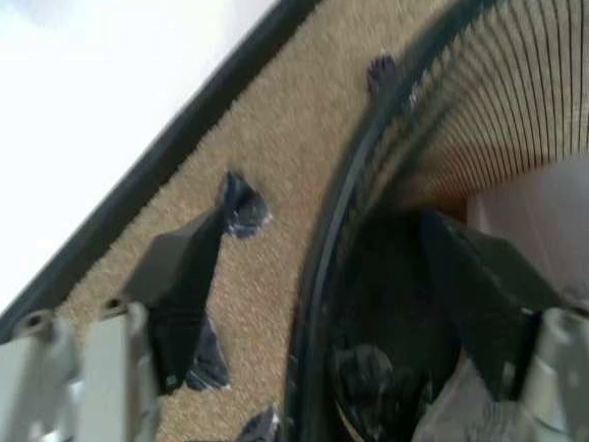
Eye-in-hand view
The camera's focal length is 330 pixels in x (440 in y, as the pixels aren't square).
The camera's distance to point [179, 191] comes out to 0.365m.
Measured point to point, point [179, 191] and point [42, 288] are 0.144m apart.
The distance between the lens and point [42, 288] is 0.310m.
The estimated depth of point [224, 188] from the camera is 0.363m.
